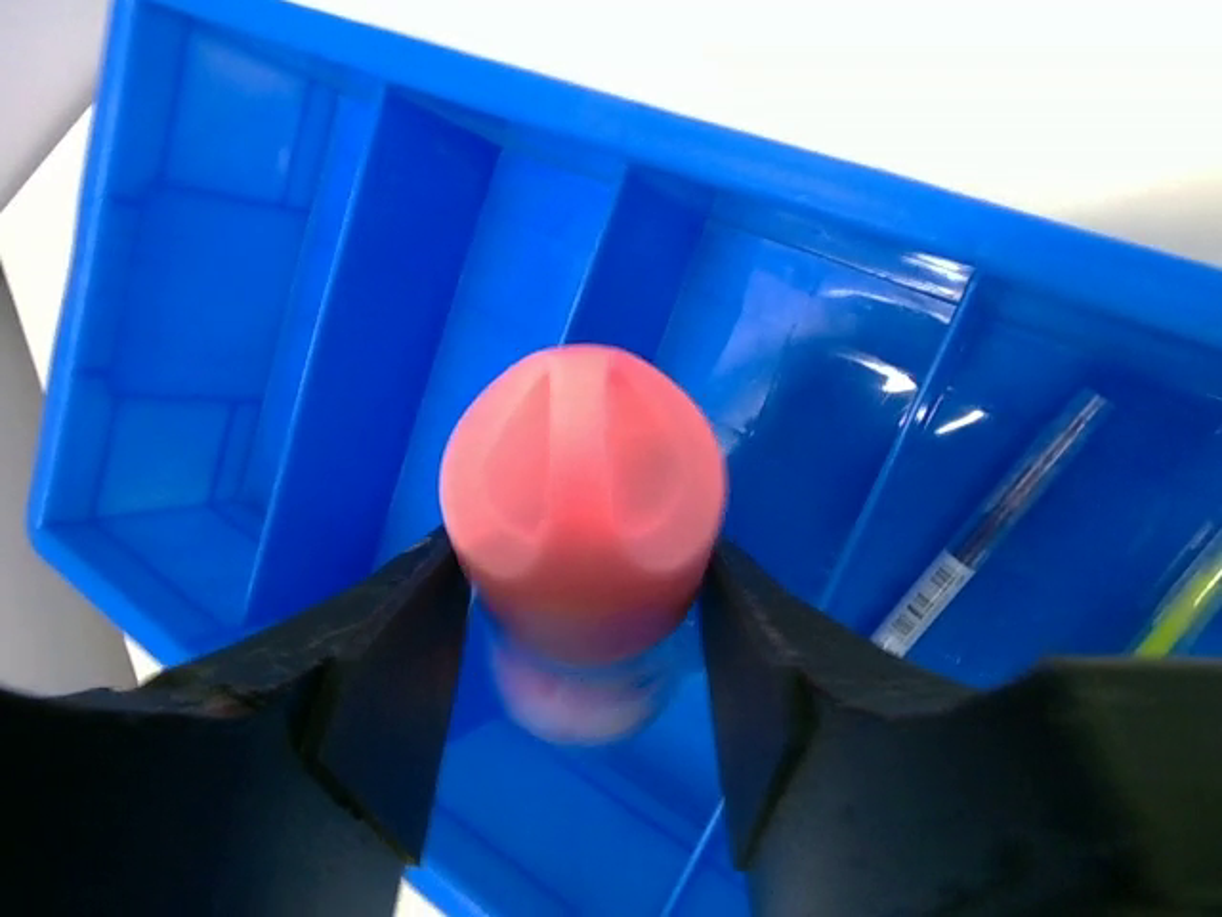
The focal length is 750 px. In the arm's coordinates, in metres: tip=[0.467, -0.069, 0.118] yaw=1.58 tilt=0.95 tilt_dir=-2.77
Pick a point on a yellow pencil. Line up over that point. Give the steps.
Yellow pencil: at (1194, 574)
Where the gripper would land: (724, 515)
Gap right in the picture ≈ 0.118 m
Gap up in the picture ≈ -0.009 m
Picture right, in the arm's axes = (cos(yaw), sin(yaw)) = (cos(1.58), sin(1.58)) = (-0.009, 1.000)
Picture up, in the arm's axes = (-sin(yaw), cos(yaw)) = (-1.000, -0.009)
Move = gap right * picture right + gap up * picture up = 0.118 * (-0.009, 1.000) + (-0.009) * (-1.000, -0.009) = (0.008, 0.118) m
Target = tip + move = (0.467, -0.069) + (0.008, 0.118) = (0.475, 0.049) m
Distance to move = sqrt(0.008^2 + 0.118^2) = 0.118 m
Lined up already (within 0.02 m)? 0.118 >= 0.02, so no
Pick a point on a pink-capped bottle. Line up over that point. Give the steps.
Pink-capped bottle: at (583, 488)
Where the gripper would land: (724, 515)
Gap right in the picture ≈ 0.021 m (as if seen from straight overhead; perspective puts the point's pixel left of the landing spot)
Gap up in the picture ≈ 0.015 m
Picture right, in the arm's axes = (cos(yaw), sin(yaw)) = (cos(1.58), sin(1.58)) = (-0.009, 1.000)
Picture up, in the arm's axes = (-sin(yaw), cos(yaw)) = (-1.000, -0.009)
Move = gap right * picture right + gap up * picture up = 0.021 * (-0.009, 1.000) + 0.015 * (-1.000, -0.009) = (-0.015, 0.021) m
Target = tip + move = (0.467, -0.069) + (-0.015, 0.021) = (0.452, -0.048) m
Distance to move = sqrt((-0.015)^2 + 0.021^2) = 0.026 m
Lined up already (within 0.02 m)? 0.026 >= 0.02, so no
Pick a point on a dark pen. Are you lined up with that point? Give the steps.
Dark pen: at (993, 526)
Where the gripper would land: (724, 515)
Gap right in the picture ≈ 0.074 m
Gap up in the picture ≈ 0.001 m
Picture right, in the arm's axes = (cos(yaw), sin(yaw)) = (cos(1.58), sin(1.58)) = (-0.009, 1.000)
Picture up, in the arm's axes = (-sin(yaw), cos(yaw)) = (-1.000, -0.009)
Move = gap right * picture right + gap up * picture up = 0.074 * (-0.009, 1.000) + 0.001 * (-1.000, -0.009) = (-0.002, 0.074) m
Target = tip + move = (0.467, -0.069) + (-0.002, 0.074) = (0.465, 0.005) m
Distance to move = sqrt((-0.002)^2 + 0.074^2) = 0.074 m
Lined up (within 0.02 m)? 0.074 >= 0.02, so no
